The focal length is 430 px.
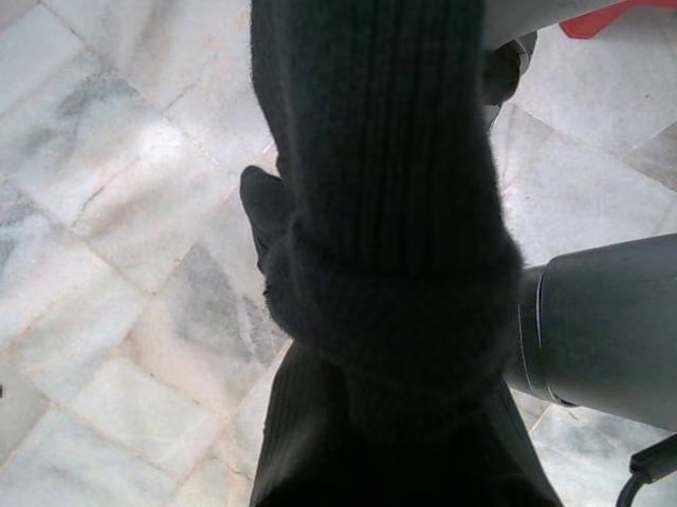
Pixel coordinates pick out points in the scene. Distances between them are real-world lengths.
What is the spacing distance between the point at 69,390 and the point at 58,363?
50 millimetres

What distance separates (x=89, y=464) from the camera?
2.419ft

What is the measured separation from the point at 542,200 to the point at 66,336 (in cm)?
86.1

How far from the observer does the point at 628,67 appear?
0.726 m

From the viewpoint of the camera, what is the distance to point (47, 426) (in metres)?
0.733

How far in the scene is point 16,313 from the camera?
725 millimetres

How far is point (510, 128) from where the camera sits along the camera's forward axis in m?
0.730

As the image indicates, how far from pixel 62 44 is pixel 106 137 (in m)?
0.171

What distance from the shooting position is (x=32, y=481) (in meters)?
0.735

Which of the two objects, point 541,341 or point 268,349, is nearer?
point 541,341

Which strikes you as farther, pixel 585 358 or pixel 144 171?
pixel 144 171

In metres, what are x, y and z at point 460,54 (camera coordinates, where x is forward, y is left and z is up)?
(0.052, -0.015, 0.025)

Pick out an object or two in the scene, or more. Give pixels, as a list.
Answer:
- black garment [380, 264]

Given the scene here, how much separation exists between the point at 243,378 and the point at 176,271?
0.219 metres

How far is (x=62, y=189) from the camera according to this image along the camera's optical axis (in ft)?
2.369

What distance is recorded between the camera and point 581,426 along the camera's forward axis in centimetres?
72.7

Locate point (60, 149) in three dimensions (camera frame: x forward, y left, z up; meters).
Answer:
(0.719, 0.473, 0.184)
